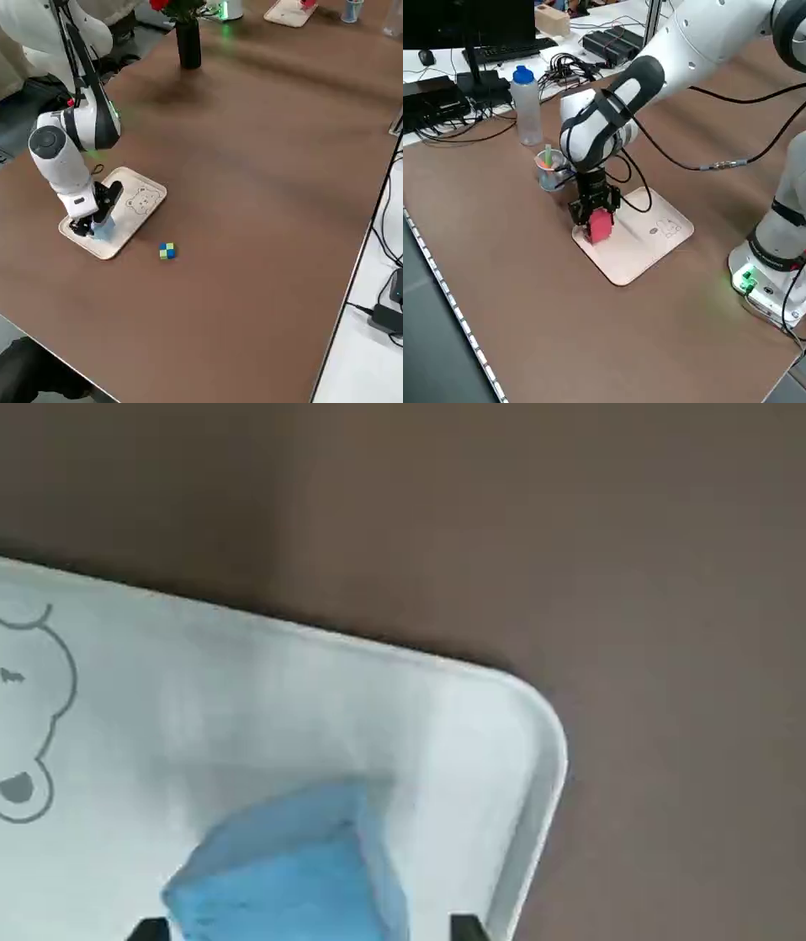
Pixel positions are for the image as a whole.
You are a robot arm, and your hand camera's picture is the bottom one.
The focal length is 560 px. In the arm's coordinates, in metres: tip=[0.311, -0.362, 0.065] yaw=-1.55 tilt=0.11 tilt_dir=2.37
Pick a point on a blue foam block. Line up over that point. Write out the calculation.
Blue foam block: at (292, 912)
Going straight down, the gripper lands at: (315, 935)
Offset right in the image ≈ -0.006 m
Offset up in the image ≈ 0.010 m
Image right, in the arm's axes = (cos(yaw), sin(yaw)) = (cos(-1.55), sin(-1.55)) = (0.021, -1.000)
Image up, in the arm's axes = (-sin(yaw), cos(yaw)) = (1.000, 0.021)
Move = offset right × image right + offset up × image up = -0.006 × (0.021, -1.000) + 0.010 × (1.000, 0.021) = (0.010, 0.006) m
New position = tip + move = (0.311, -0.362) + (0.010, 0.006) = (0.321, -0.356) m
Length of the move = √(0.010² + 0.006²) = 0.012 m
Lined up to begin with (within 0.02 m)? 0.012 < 0.02, so yes
